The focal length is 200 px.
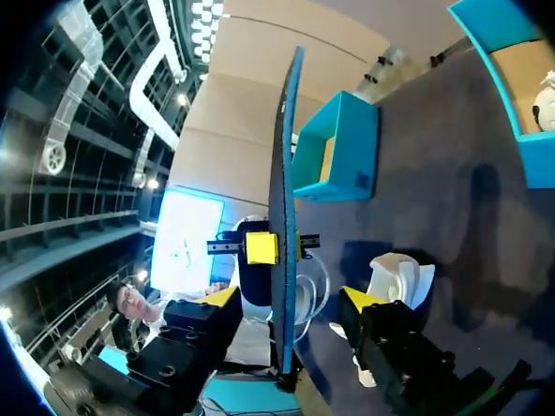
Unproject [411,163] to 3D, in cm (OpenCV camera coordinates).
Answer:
(30.0, -10.5, 36.6)

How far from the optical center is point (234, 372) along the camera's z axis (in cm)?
199.2

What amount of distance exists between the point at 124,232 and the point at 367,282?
608.4 centimetres

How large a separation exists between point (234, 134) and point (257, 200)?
771mm

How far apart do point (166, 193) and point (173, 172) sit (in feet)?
0.93

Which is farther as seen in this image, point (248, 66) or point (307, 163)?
point (248, 66)

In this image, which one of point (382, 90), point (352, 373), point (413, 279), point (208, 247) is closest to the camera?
point (208, 247)

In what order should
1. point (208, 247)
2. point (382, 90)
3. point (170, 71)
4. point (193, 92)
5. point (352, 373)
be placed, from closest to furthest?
point (208, 247), point (352, 373), point (382, 90), point (170, 71), point (193, 92)

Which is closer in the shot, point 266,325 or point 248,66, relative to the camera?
point 266,325

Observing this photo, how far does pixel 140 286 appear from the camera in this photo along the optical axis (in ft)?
16.73

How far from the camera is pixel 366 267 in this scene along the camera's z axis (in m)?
0.45

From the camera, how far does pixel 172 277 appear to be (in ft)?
5.61

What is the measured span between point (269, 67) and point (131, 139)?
15.571 feet

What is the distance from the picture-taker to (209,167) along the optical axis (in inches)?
79.03

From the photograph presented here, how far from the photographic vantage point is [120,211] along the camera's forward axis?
4.55 m

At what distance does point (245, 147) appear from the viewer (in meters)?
2.07

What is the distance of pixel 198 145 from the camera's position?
6.415ft

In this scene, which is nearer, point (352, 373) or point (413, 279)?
point (413, 279)

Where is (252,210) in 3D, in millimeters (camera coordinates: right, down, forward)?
(-271, 25, 2143)

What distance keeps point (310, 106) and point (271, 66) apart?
69.9 centimetres

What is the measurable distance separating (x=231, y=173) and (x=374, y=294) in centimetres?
195.7

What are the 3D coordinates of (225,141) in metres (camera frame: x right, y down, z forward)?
(-0.569, -0.717, 2.014)

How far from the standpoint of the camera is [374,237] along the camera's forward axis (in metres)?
0.45
